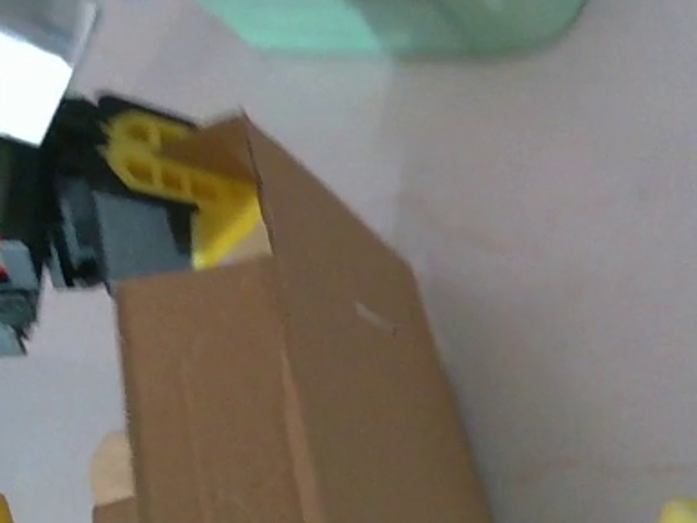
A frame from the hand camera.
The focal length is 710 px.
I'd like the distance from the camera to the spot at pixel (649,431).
Roughly 286 millimetres from the viewpoint.
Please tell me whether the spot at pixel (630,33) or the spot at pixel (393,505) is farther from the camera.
The spot at pixel (630,33) sits farther back.
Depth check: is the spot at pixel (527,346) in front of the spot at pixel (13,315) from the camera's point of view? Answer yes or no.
No
